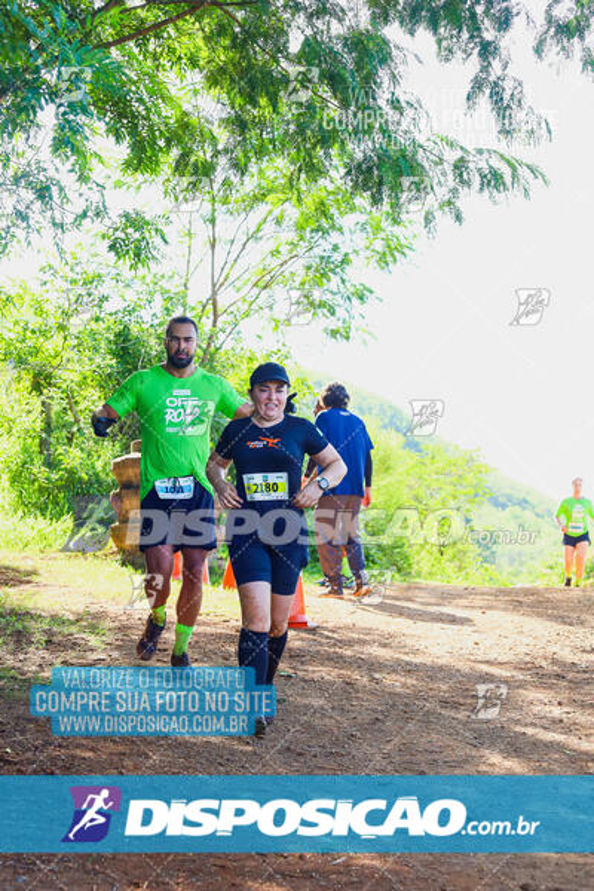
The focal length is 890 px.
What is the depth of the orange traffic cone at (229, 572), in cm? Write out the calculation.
Endpoints: (228, 557), (235, 588)
Actual size: about 36.0 cm
Size in pixels = sqrt((235 - 228)^2 + (588 - 557)^2) = 32 px
Depth = focal length * actual size / size in pixels = 890 * 36.0 / 32 = 1001.2 cm
